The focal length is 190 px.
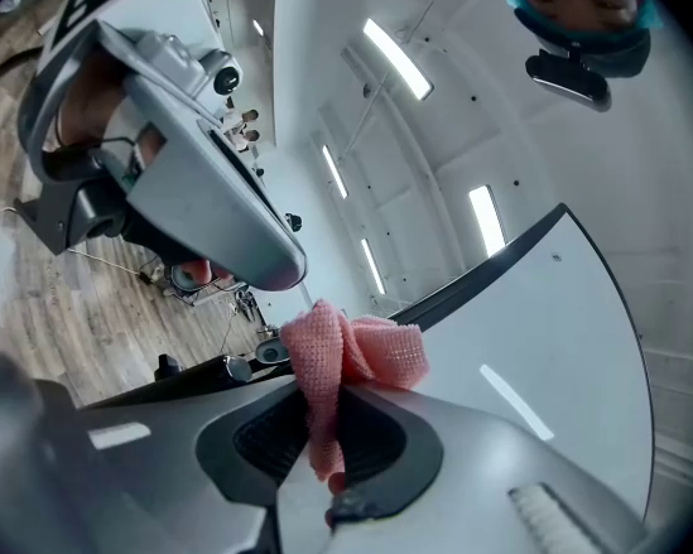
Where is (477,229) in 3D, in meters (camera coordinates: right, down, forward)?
(1.670, -0.608, 2.168)

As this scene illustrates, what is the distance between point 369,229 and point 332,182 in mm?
1519

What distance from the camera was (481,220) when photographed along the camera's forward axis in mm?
1382

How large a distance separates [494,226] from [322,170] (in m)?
4.320

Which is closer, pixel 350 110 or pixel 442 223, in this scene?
pixel 442 223

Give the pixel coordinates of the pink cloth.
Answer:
[356,348]

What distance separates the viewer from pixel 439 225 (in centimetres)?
251.0

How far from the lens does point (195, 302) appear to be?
1738mm

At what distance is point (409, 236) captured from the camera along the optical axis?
3277 millimetres

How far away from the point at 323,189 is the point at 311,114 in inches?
71.64

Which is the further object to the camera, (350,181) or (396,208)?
(350,181)

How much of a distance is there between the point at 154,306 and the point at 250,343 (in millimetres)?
2195

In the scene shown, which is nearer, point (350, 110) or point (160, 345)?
point (160, 345)

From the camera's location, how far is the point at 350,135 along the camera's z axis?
10.981 feet

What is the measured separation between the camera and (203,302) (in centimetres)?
193.9

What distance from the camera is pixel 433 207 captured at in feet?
8.135

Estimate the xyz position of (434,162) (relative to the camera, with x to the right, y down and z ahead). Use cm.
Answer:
(120.4, -152.9, 225.2)

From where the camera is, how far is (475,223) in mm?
2178
